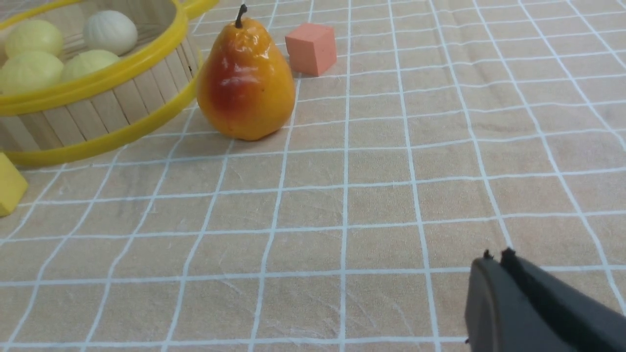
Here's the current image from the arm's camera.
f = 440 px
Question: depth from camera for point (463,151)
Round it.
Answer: 33 centimeters

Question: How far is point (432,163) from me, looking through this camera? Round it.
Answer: 32 centimeters

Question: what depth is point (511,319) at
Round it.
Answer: 9 centimeters

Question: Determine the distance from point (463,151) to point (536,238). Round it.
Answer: 9 centimeters

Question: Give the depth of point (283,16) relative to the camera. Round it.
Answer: 55 centimeters

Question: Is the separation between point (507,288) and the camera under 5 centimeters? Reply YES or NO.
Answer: NO

